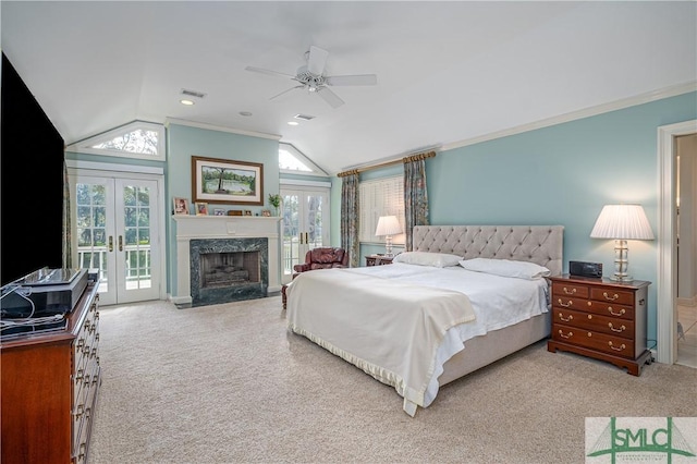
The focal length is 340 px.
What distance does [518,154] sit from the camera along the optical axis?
4.34 metres

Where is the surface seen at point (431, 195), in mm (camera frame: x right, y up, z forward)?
(1344, 589, 5504)

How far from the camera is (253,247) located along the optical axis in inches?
241

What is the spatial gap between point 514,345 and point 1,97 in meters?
4.14

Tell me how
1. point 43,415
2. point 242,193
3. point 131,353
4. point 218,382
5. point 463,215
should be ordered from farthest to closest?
point 242,193
point 463,215
point 131,353
point 218,382
point 43,415

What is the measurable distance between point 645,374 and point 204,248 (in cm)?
571

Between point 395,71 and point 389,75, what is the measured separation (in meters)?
0.13

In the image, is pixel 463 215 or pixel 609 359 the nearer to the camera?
pixel 609 359

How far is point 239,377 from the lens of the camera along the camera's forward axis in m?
2.88

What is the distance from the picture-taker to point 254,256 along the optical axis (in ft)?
20.7

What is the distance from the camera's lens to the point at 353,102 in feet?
15.9

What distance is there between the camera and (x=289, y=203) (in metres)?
7.21

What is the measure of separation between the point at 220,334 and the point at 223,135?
3549mm

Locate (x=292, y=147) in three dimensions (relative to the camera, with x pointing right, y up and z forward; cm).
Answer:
(-119, 179, 724)

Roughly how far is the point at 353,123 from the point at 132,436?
15.9ft

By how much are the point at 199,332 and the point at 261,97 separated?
3.10 metres

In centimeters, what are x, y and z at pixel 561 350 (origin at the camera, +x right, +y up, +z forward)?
(207, -115, 332)

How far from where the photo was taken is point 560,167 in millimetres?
3936

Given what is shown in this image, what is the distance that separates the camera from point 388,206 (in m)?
6.39

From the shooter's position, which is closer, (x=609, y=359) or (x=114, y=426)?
(x=114, y=426)

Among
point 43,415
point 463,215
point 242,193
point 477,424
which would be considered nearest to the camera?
point 43,415

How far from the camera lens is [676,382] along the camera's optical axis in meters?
2.71

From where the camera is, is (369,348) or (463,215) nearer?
(369,348)
